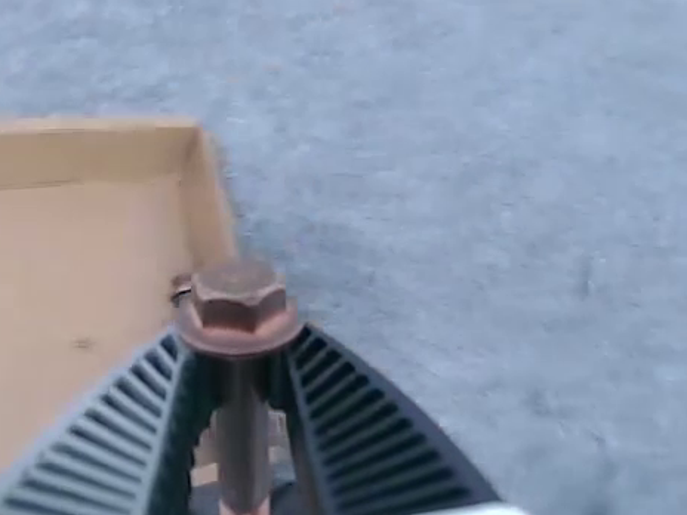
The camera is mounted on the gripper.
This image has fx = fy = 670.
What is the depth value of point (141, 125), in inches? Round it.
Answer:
10 in
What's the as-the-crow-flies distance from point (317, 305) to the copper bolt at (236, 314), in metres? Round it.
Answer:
0.20 m
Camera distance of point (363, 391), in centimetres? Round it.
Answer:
10 cm
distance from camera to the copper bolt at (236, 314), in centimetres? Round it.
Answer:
11 cm
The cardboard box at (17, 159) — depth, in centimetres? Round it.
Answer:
26 cm
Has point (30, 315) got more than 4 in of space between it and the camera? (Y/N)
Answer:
Y
